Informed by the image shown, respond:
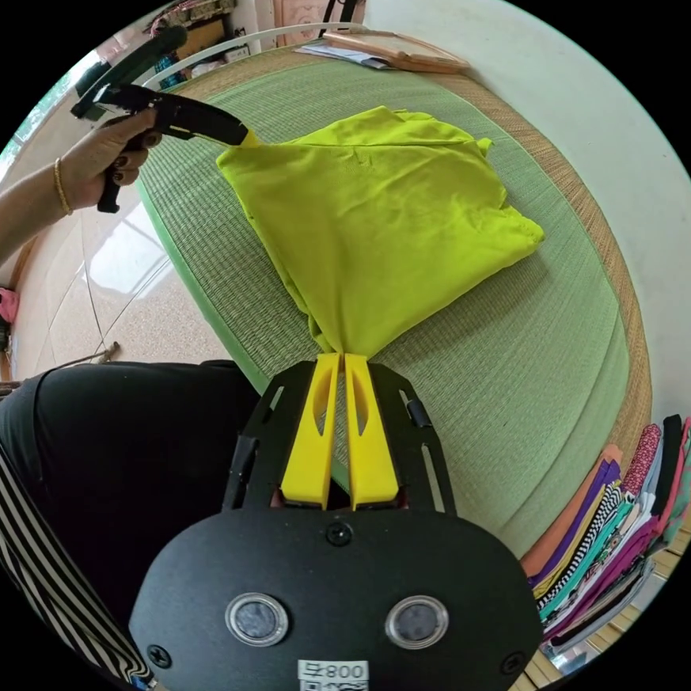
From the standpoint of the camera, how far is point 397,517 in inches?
1.76

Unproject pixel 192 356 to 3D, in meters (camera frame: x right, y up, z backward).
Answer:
(-0.593, -0.032, -0.741)

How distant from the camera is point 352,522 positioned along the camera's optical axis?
4.4 cm

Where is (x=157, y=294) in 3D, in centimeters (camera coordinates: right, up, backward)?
(-81.6, 24.5, -75.3)

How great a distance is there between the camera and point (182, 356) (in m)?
0.737

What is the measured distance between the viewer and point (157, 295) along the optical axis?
2.469ft

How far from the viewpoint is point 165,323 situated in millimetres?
745

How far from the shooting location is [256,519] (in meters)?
0.042

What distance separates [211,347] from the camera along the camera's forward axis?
75.2 cm

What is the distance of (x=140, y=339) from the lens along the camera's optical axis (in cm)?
72.0

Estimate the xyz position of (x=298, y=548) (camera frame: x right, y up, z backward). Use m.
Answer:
(-0.011, -0.046, -0.037)

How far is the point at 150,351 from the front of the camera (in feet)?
2.360
